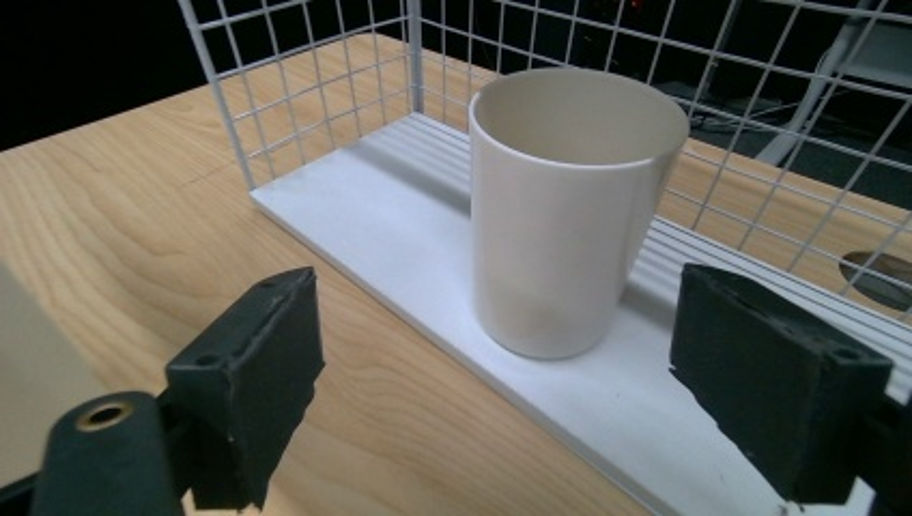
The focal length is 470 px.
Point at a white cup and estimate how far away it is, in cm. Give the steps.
Location: (577, 134)
Opposite edges: (578, 69), (578, 353)
Size in the image = 353 − 69 = 284 px
Actual size ≈ 11.6 cm
Depth = focal length × actual size ÷ size in the image = 470 × 11.6 ÷ 284 = 19.2 cm
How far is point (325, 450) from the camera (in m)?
0.20
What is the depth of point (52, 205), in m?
0.32
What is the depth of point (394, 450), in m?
0.19
